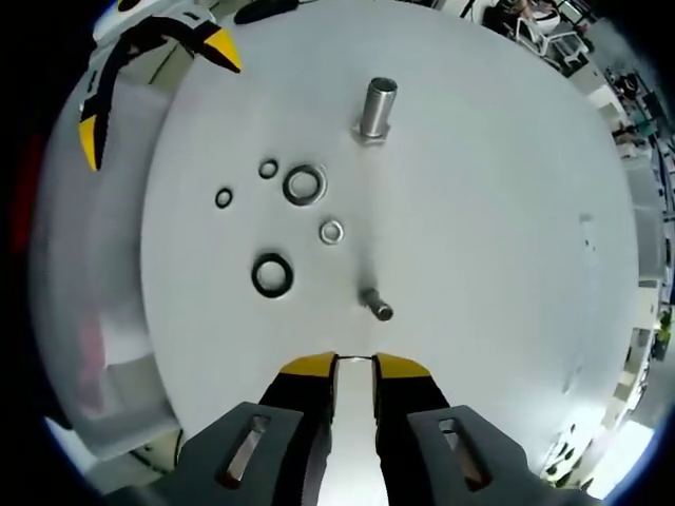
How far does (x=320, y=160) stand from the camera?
17.4cm

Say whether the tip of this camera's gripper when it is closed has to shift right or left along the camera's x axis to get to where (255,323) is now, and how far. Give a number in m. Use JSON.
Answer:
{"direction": "left", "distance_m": 0.077}

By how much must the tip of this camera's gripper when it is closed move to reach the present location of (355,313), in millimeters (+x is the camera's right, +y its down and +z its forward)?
(3, -18, 44)

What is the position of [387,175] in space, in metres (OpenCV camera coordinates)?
(0.034, -0.068, 0.176)

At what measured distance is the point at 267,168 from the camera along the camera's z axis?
0.172 metres

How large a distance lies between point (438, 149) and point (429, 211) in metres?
0.065

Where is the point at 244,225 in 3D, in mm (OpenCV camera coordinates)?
(-84, -26, 169)

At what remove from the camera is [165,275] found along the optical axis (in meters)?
0.164

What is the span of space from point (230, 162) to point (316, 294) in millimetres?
141

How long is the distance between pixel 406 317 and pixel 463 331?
0.059 metres

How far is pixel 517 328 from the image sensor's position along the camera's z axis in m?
0.176

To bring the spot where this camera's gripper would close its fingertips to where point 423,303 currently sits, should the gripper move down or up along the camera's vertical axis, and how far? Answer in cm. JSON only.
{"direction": "up", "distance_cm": 2.4}

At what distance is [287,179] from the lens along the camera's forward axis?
17.1 cm

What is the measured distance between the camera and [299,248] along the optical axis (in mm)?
170

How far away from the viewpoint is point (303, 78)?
0.179m

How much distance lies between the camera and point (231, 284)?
16.6 cm

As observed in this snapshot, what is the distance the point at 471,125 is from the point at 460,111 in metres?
0.022

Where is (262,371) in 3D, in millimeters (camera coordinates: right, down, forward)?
(-72, 98, 163)

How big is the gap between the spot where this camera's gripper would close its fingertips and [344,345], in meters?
0.043

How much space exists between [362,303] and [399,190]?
96mm

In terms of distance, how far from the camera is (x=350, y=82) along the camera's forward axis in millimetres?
181

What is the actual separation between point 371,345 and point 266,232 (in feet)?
0.403
